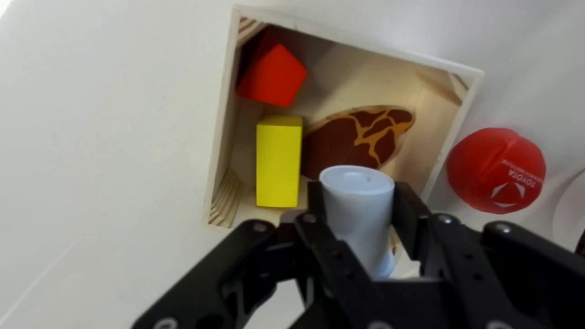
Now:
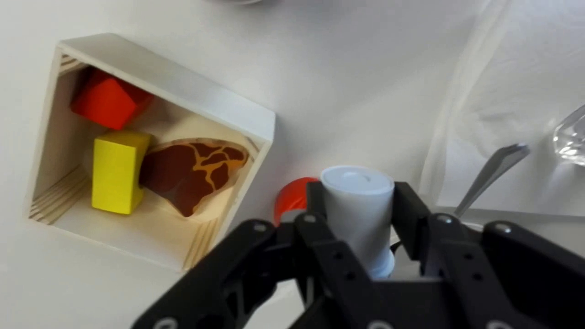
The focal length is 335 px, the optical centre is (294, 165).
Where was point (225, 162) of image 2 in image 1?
[390, 129]
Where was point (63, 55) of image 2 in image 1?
[241, 19]
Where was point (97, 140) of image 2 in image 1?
[258, 127]
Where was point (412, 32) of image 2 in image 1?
out of view
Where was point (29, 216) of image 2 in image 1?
[209, 221]
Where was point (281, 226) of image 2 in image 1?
on the gripper
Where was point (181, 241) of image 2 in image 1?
hidden
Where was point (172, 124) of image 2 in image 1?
[323, 98]
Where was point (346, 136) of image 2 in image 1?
[527, 69]
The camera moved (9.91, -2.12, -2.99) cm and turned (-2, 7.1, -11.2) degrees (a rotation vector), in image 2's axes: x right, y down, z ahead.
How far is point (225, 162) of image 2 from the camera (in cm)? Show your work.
In image 1: (390, 129)
Lens distortion: small
With the camera's turn undone = (390, 129) rotated by (2, -7.1, 11.2) degrees = (353, 133)
Disparity in x = 353 - 225 = 128 px
Pixels from centre = 353 - 294 = 59 px
Depth = (focal length * move right - pixels from centre * move ahead) / disparity = (335 * 9.91 - 59 * (-2.99)) / 128 = (3319.85 - (-176.41)) / 128 = 3496.26 / 128 = 27.3 cm
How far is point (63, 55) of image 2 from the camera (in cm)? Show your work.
In image 1: (241, 19)
Lens distortion: small
With the camera's turn undone = (241, 19) rotated by (2, -7.1, 11.2) degrees = (229, -11)
Disparity in x = 229 - 63 = 166 px
Pixels from centre = 229 - 294 = -65 px
Depth = (focal length * move right - pixels from centre * move ahead) / disparity = (335 * 9.91 - (-65) * (-2.99)) / 166 = (3319.85 - 194.35) / 166 = 3125.5 / 166 = 18.8 cm
